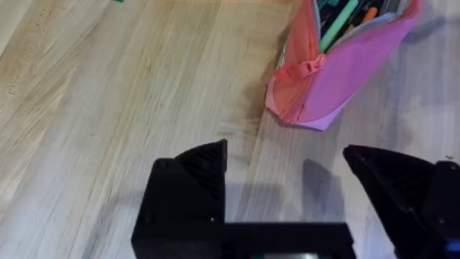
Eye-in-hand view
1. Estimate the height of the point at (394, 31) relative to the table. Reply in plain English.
Its height is 83 mm.
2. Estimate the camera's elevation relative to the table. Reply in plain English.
It's 287 mm up.
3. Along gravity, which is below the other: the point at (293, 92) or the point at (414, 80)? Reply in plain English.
The point at (414, 80) is lower.
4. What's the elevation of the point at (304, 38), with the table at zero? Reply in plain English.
It's 89 mm up.
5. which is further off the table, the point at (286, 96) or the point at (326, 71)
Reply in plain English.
The point at (326, 71) is higher.
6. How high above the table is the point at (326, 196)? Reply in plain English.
It's 0 mm up.
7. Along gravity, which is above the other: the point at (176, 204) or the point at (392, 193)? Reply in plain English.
It's the point at (176, 204).
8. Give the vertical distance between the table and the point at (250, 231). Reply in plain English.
It's 219 mm up.
